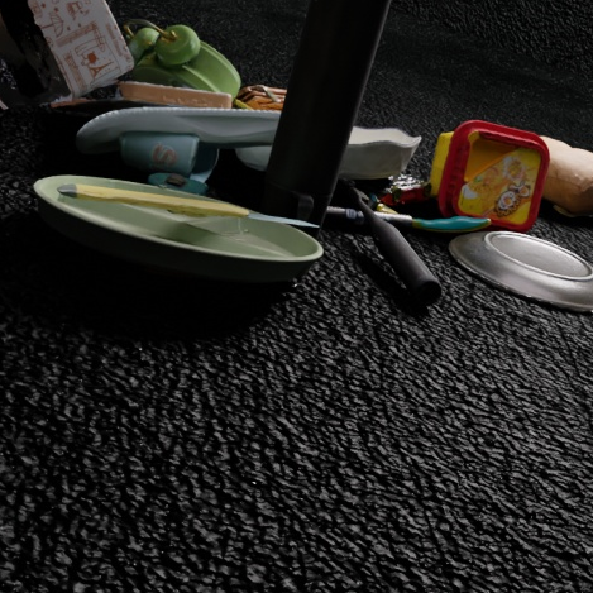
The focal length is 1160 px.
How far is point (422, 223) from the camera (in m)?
1.179
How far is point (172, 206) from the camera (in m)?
0.881
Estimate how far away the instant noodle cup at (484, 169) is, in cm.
129.4
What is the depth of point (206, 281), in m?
0.882
